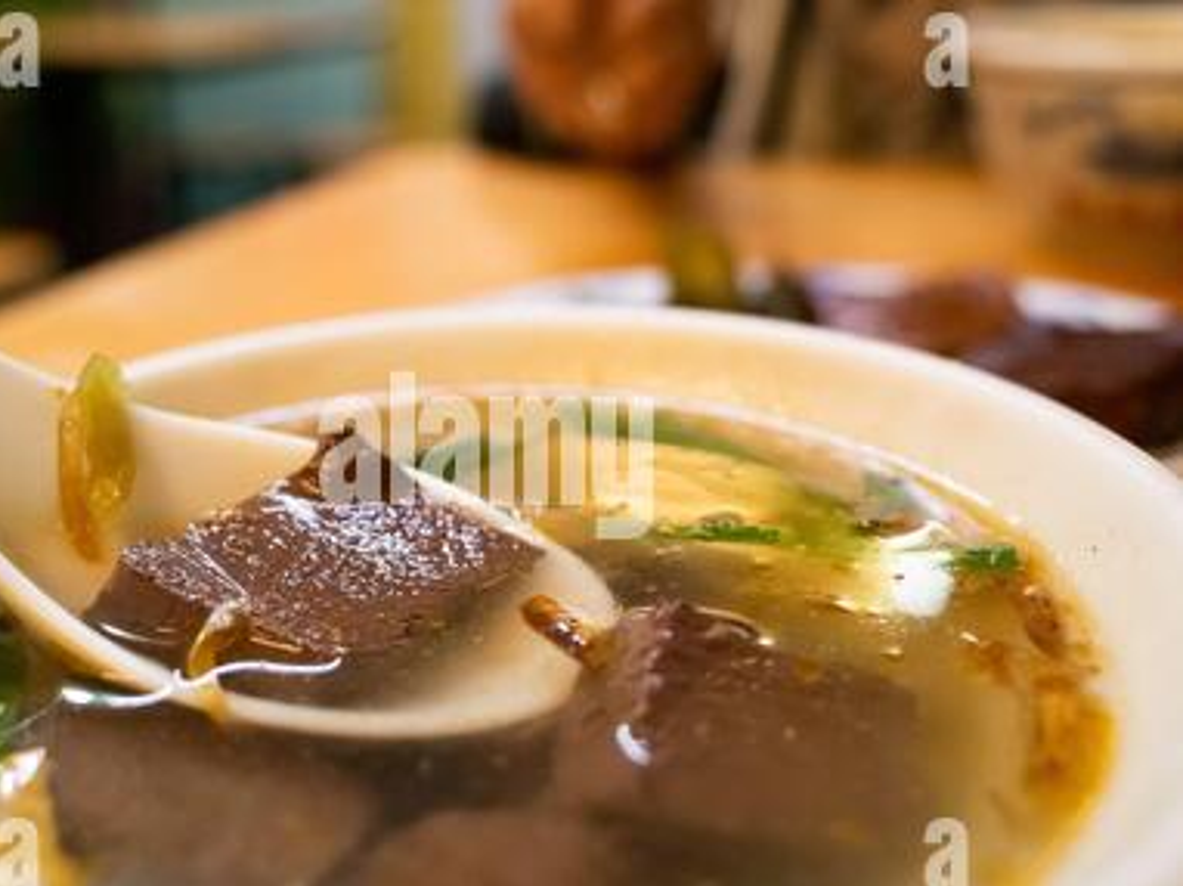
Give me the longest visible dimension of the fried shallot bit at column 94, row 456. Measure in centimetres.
1.9 cm

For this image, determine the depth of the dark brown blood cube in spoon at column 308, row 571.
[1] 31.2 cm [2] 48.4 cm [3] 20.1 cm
[3] 20.1 cm

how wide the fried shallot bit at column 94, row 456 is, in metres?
0.007 m

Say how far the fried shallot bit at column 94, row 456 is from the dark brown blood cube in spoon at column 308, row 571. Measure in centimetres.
2.6 cm

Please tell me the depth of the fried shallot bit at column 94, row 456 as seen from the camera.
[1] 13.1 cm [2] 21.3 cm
[2] 21.3 cm

